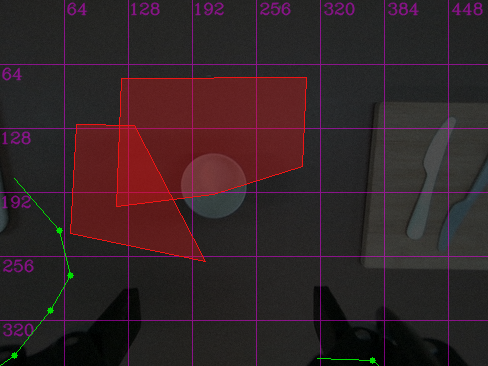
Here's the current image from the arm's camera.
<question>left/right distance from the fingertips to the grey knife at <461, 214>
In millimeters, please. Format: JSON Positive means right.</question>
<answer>{"right_mm": 318}</answer>
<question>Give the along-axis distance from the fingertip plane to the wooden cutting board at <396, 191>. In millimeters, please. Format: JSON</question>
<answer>{"result_mm": 247}</answer>
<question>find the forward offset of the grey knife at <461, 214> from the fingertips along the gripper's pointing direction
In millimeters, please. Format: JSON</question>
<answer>{"result_mm": 246}</answer>
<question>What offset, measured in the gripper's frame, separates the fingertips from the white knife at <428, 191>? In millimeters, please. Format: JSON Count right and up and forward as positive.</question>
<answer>{"right_mm": 267, "up_mm": 21, "forward_mm": 244}</answer>
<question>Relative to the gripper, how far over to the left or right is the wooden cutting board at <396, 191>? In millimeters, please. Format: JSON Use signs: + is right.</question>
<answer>{"right_mm": 224}</answer>
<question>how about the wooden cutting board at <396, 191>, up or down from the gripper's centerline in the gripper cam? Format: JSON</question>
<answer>{"result": "up"}</answer>
